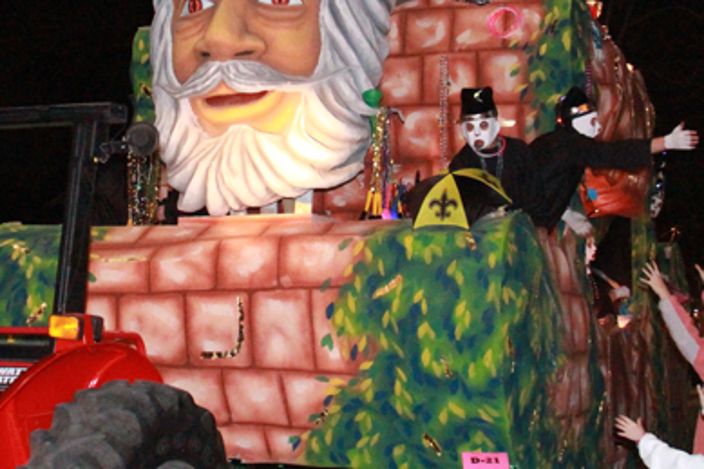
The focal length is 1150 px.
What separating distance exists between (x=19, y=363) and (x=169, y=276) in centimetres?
104

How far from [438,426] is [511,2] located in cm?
237

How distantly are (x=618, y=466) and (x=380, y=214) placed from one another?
1.71m

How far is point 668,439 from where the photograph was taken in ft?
24.2

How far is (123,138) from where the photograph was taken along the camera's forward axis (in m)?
3.89

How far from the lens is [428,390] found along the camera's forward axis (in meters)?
4.53

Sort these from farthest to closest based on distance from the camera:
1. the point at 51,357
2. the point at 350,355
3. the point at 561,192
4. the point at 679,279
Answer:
the point at 679,279
the point at 561,192
the point at 350,355
the point at 51,357

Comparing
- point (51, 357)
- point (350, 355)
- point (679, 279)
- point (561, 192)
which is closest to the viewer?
point (51, 357)

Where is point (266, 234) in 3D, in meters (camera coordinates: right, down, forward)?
(-0.36, 0.00, 4.90)

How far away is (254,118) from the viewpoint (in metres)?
5.69

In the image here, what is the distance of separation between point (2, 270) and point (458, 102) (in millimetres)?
2417

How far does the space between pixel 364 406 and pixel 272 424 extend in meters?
0.47

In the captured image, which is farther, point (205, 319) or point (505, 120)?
point (505, 120)

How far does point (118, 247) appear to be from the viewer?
516 cm

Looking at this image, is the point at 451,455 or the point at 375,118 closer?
the point at 451,455

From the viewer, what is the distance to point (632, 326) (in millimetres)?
6592

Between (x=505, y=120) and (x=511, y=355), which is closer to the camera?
(x=511, y=355)

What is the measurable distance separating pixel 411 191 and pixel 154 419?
7.64ft

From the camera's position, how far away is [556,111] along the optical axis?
5776 mm

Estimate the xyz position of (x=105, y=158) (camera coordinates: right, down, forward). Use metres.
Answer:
(-0.86, -0.26, 3.95)

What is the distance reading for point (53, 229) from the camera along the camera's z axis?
5298 mm

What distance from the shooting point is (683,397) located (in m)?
7.93

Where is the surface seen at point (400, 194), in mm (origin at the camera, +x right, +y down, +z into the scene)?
(246, -207, 5948)
